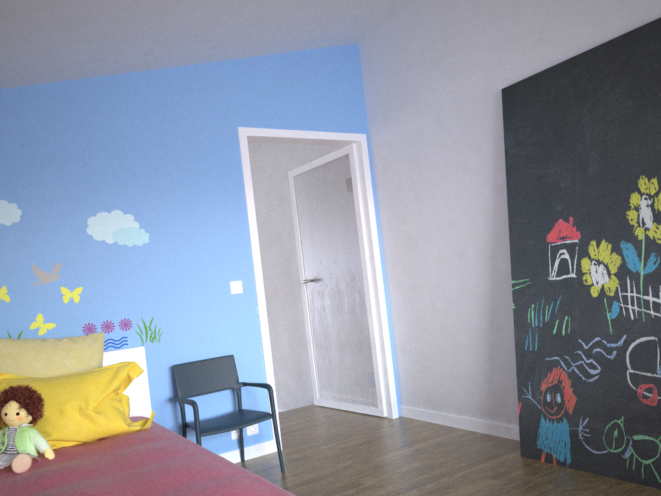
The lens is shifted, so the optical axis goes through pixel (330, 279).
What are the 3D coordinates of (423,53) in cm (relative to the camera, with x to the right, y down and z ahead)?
(61, -148, 374)

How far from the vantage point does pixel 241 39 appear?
3437 mm

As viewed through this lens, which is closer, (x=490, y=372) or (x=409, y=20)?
(x=490, y=372)

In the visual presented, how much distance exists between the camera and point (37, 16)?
2.40m

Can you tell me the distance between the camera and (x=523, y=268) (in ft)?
10.1

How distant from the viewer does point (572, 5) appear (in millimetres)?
2829

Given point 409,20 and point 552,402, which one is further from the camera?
point 409,20

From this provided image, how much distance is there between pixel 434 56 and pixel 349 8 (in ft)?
2.02

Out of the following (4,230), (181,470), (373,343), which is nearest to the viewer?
(181,470)

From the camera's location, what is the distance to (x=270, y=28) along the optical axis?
342 cm

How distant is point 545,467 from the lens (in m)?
2.87

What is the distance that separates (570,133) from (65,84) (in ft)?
8.93

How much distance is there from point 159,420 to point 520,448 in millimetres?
2041

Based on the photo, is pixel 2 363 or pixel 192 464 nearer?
pixel 192 464

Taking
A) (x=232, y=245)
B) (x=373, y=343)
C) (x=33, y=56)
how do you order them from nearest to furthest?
(x=33, y=56), (x=232, y=245), (x=373, y=343)

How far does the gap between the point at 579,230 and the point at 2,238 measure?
2.93 m

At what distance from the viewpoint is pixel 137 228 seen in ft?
11.0

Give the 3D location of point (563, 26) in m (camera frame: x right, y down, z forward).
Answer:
(1.17, -1.27, 2.88)

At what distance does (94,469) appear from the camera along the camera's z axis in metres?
2.06

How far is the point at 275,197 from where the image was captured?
567cm

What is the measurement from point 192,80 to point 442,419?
2.76m

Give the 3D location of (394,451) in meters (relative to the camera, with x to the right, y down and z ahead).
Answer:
(0.39, 1.03, 3.43)

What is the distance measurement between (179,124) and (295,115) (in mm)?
844
